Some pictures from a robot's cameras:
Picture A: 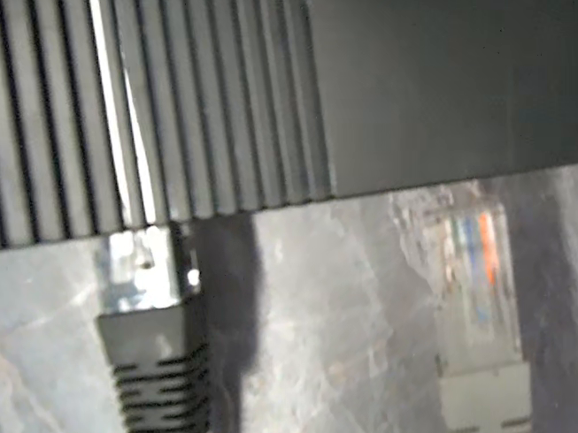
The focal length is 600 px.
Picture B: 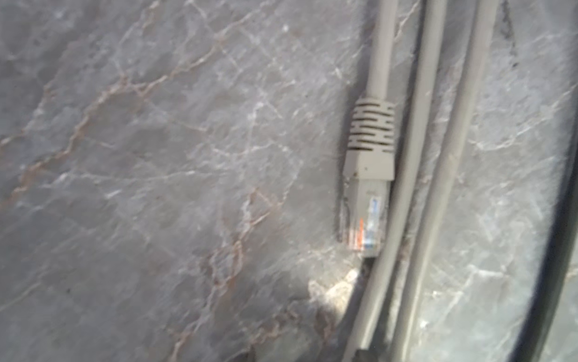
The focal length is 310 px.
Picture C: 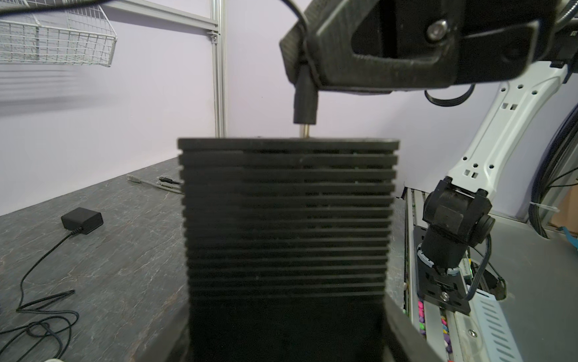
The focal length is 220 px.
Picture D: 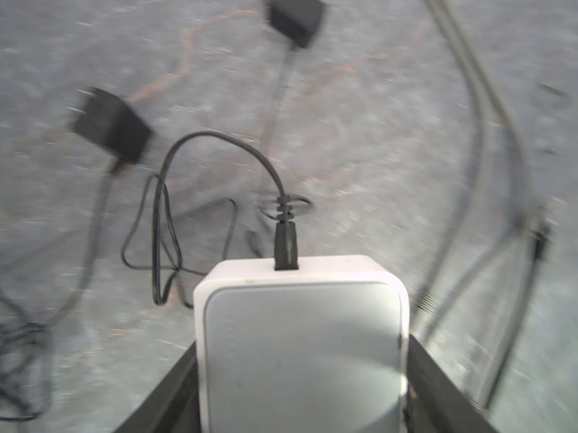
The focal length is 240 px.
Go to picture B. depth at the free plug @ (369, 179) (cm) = 9
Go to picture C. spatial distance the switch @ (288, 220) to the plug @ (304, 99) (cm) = 4
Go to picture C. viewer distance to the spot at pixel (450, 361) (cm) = 29
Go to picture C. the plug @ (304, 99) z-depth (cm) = 7
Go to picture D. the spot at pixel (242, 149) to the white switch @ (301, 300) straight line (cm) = 18
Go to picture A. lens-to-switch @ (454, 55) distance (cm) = 8
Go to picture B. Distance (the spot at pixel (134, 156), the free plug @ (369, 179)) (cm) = 7
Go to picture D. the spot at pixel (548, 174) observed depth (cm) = 25
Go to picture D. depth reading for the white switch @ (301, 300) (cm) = 8
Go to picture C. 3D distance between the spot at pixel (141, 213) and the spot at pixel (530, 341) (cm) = 67
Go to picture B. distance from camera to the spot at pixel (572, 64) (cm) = 12
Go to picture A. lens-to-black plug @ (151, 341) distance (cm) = 10
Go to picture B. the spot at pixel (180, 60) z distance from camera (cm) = 9
